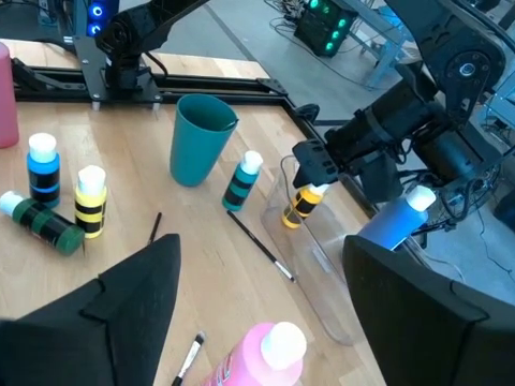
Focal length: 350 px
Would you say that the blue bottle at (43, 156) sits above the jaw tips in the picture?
yes
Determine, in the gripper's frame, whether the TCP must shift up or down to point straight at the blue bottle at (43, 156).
down
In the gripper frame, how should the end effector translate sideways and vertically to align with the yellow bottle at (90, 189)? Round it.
0.16 metres left, 0.07 metres down
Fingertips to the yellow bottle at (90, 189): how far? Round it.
0.31 metres
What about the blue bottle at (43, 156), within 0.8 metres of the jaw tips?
yes
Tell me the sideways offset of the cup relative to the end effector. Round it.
0.05 metres left
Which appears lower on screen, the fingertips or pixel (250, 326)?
pixel (250, 326)
